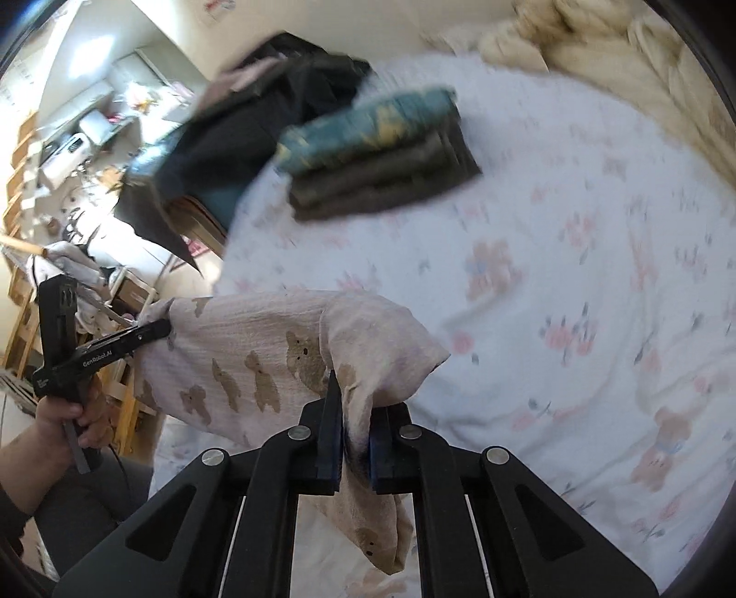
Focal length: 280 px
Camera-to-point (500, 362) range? 209 millimeters
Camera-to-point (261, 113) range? 618 millimeters
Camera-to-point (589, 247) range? 205 millimeters
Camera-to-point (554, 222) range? 241 millimeters
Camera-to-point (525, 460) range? 155 millimeters
